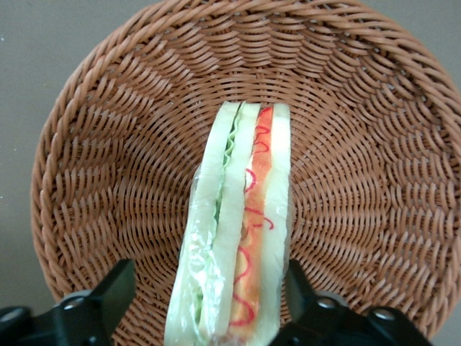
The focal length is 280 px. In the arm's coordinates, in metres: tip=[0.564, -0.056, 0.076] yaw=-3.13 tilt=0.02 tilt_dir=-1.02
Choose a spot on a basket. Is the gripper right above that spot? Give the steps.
Basket: at (107, 180)
Where the gripper would land: (211, 266)
Gap right in the picture ≈ -0.084 m
Gap up in the picture ≈ 0.042 m
Picture right, in the arm's axes = (cos(yaw), sin(yaw)) = (cos(-3.13), sin(-3.13)) = (-1.000, -0.012)
Picture up, in the arm's axes = (-sin(yaw), cos(yaw)) = (0.012, -1.000)
Move = gap right · picture right + gap up · picture up = -0.084 · (-1.000, -0.012) + 0.042 · (0.012, -1.000) = (0.085, -0.041) m
Target = tip + move = (0.564, -0.056) + (0.085, -0.041) = (0.649, -0.097) m
Length of the move = √(0.085² + (-0.041)²) = 0.094 m
Lined up (within 0.02 m)? 0.094 ≥ 0.02, so no
